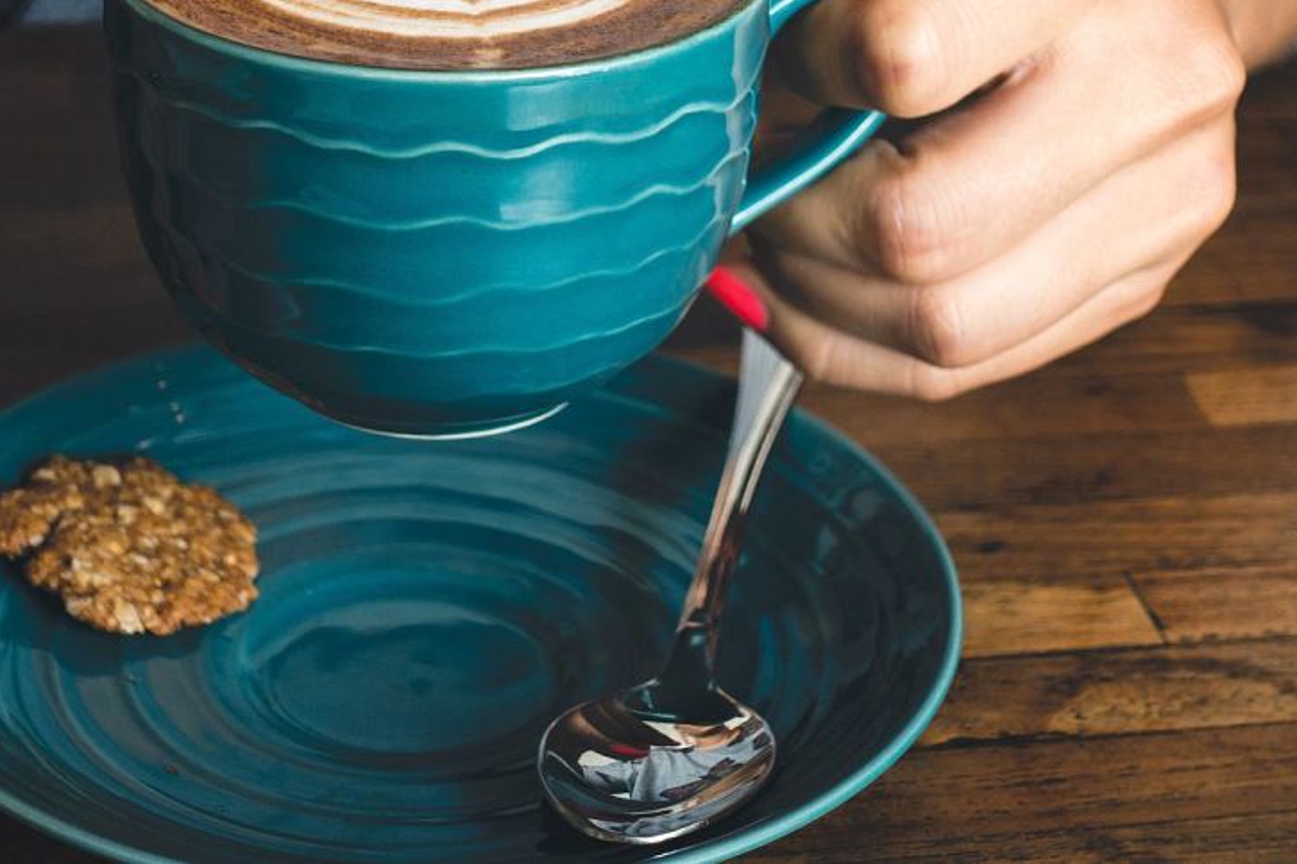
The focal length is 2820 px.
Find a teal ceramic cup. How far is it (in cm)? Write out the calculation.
Position in the image: (451, 203)
Edge pixels: (144, 229), (877, 126)
Size in pixels = √((877 − 144)² + (229 − 126)²) = 740 px
True size ≈ 11.5 cm
Depth = focal length × true size / size in pixels = 2820 × 11.5 / 740 = 43.8 cm
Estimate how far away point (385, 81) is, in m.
0.414
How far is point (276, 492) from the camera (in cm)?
53.3
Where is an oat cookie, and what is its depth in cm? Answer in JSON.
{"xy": [126, 544], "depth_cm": 49.9}
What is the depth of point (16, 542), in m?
0.497
